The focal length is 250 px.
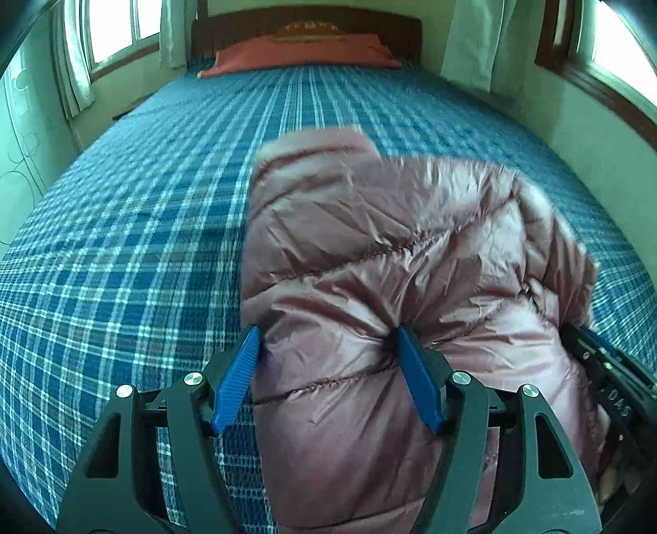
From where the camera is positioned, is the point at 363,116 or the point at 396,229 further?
the point at 363,116

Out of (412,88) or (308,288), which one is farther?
(412,88)

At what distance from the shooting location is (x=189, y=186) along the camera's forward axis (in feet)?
0.89

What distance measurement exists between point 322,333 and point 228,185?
9.34 inches

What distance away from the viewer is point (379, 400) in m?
0.11

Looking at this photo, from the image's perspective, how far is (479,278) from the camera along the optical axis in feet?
0.43

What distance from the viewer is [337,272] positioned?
0.12m

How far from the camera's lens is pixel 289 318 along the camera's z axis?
0.374ft

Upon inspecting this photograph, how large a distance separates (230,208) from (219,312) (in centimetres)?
12.1

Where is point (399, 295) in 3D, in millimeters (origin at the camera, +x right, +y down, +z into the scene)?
(35, 13, 124)

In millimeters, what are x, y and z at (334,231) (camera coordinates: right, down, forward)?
(2, -19, 132)

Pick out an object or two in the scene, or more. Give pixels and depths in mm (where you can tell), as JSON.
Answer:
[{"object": "plaid bed", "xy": [136, 230], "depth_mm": 223}, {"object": "headboard", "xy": [246, 24]}, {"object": "pink puffer jacket", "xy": [411, 263]}]

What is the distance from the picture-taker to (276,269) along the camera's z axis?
0.423ft

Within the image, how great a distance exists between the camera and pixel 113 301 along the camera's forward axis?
0.17 meters

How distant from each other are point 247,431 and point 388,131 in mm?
440

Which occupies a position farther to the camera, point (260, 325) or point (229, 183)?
point (229, 183)

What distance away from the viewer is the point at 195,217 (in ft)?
0.78
